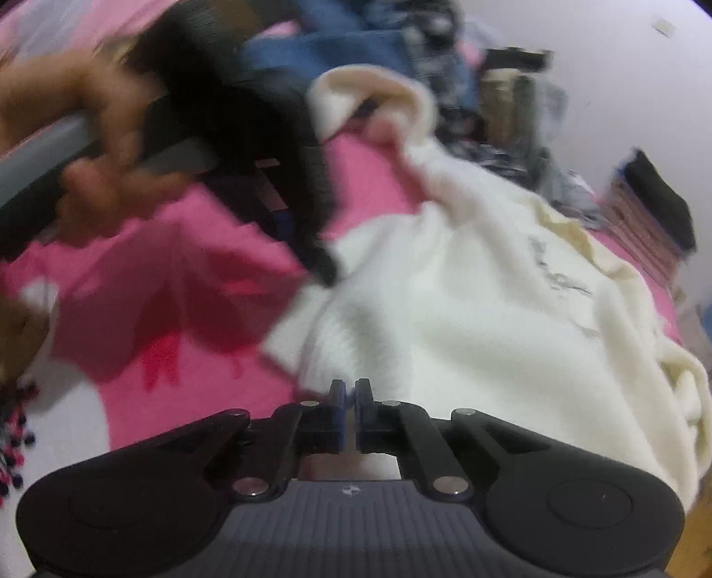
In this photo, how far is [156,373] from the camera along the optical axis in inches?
6.98

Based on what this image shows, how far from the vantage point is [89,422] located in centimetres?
14.2

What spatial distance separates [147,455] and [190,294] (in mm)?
182

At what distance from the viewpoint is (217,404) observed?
0.576ft

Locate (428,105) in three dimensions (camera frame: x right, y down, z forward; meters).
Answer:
(0.096, -0.245, 0.402)

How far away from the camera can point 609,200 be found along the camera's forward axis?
57.6 centimetres

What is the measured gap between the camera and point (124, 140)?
4.10 inches

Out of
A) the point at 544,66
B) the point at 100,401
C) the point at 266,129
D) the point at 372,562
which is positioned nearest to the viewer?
the point at 372,562

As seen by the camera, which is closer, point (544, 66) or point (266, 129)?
point (266, 129)

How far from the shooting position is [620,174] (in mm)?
519

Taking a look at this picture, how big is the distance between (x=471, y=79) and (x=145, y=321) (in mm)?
683

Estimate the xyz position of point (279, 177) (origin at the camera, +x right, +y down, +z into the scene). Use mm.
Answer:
(-34, -50, 144)

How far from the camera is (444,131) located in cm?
51.8

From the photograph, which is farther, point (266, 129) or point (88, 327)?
point (88, 327)

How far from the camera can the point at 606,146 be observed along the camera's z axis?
1.21 metres

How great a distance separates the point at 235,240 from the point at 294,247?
0.377 ft

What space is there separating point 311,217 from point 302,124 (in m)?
0.05

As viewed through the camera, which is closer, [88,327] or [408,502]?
[408,502]

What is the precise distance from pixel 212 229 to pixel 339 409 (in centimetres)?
23.2

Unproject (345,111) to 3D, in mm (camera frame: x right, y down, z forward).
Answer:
(-14, -248, 433)

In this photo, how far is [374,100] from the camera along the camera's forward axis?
0.42m

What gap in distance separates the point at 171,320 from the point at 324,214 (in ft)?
0.43

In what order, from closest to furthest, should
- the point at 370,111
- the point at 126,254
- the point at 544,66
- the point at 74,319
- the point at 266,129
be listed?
the point at 266,129 < the point at 74,319 < the point at 126,254 < the point at 370,111 < the point at 544,66
